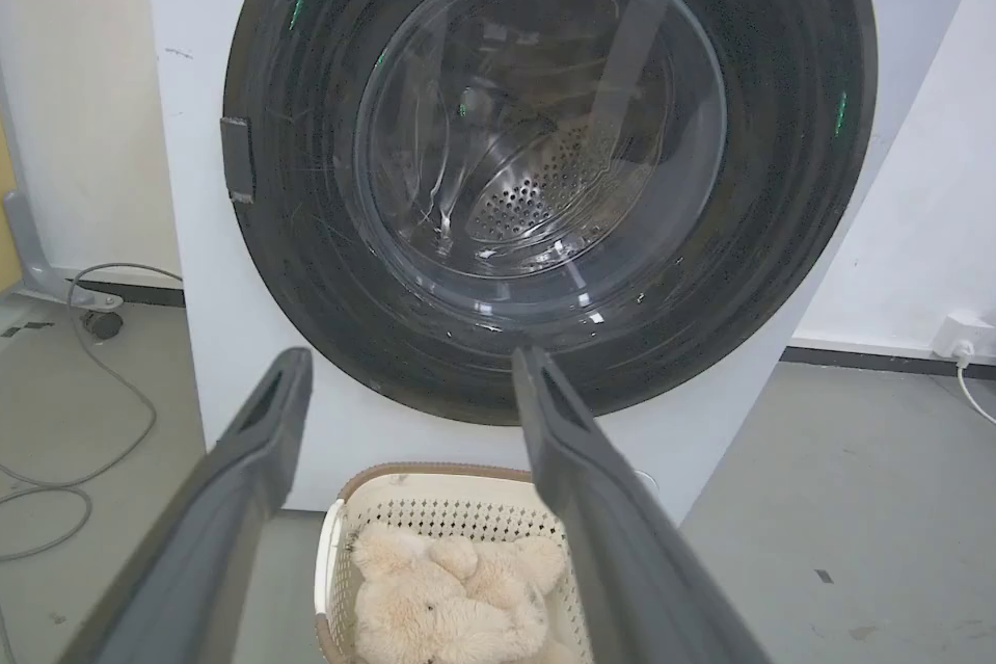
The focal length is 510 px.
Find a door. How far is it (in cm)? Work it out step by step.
Position in the image: (302, 241)
Opposite edges: (231, 198), (848, 198)
Size in the image = 848 - 231 = 617 px
Physical size ≈ 49.5 cm
Distance from the camera = focal length * physical size / size in the image = 510 * 49.5 / 617 = 40.9 cm
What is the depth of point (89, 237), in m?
1.034
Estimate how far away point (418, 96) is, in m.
0.437
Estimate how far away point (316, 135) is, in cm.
40.9
